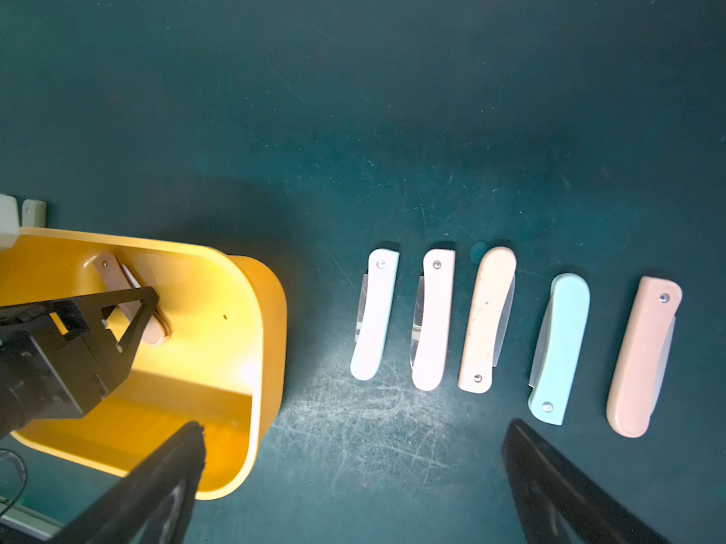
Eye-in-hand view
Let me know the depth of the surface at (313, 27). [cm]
The camera is 23.6 cm from the surface at (313, 27).
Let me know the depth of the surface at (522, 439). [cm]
The camera is 9.0 cm from the surface at (522, 439).
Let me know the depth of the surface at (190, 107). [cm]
The camera is 25.7 cm from the surface at (190, 107).
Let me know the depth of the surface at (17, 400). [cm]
The camera is 15.8 cm from the surface at (17, 400).
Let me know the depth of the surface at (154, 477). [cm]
The camera is 6.9 cm from the surface at (154, 477).
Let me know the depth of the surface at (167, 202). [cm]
The camera is 26.7 cm from the surface at (167, 202).
